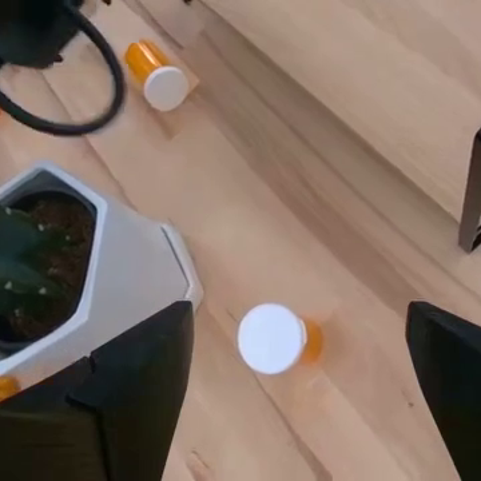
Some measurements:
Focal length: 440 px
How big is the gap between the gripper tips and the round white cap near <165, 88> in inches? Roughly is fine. 15 inches
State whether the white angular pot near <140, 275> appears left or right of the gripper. Left
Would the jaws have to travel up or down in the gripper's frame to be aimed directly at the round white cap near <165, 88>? Up
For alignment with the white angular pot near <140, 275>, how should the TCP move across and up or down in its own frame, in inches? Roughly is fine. Left 4 inches and down 3 inches
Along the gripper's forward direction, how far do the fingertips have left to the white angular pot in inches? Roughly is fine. 7 inches
